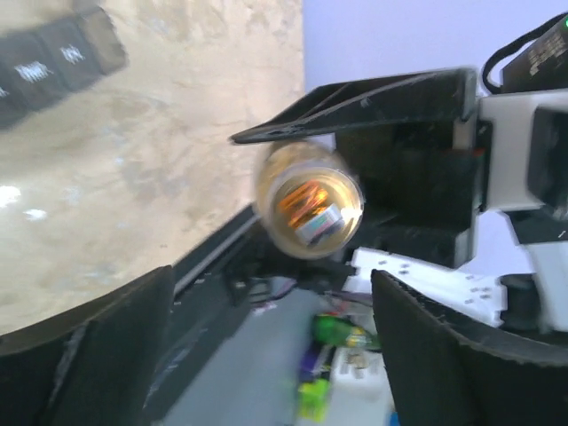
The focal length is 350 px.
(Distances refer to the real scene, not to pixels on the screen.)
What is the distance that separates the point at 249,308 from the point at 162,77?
345mm

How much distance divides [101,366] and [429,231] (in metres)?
0.158

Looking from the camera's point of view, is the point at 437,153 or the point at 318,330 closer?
the point at 437,153

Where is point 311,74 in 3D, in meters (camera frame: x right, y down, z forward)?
(0.044, -0.278, 0.677)

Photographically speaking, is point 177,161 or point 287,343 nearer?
point 177,161

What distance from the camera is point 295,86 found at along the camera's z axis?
0.615 metres

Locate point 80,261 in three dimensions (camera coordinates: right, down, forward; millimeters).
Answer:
(-162, 35, 264)

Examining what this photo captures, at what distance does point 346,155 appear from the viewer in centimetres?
23.4

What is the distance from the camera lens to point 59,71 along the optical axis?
0.688 feet

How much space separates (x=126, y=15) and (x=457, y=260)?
0.991ft

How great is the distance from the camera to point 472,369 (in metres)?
0.067

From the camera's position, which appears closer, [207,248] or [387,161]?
[387,161]

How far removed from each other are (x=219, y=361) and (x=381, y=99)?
16.21 inches

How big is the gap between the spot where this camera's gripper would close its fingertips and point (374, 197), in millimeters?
107

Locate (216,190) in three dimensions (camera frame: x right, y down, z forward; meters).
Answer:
(-0.089, -0.031, 0.425)

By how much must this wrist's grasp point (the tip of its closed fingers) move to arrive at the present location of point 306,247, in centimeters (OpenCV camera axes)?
(1.5, -1.1, 0.0)

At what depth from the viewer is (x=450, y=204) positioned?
0.186 metres

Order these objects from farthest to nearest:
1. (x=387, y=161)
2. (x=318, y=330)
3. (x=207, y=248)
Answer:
(x=318, y=330) → (x=207, y=248) → (x=387, y=161)

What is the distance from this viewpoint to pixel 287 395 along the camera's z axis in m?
0.746

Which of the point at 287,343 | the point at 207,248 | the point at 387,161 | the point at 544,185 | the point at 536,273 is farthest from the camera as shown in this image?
the point at 287,343

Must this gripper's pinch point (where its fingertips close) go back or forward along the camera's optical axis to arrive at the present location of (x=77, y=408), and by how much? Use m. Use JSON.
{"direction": "back", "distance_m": 0.067}

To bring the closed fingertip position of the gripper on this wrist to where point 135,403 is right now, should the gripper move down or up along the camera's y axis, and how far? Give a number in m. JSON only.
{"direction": "down", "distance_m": 0.037}

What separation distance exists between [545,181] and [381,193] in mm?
88

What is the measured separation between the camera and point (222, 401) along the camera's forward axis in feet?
1.587

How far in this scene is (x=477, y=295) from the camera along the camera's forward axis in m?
0.437

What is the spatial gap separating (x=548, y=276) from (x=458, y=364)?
0.346 meters

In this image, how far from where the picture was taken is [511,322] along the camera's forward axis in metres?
0.418
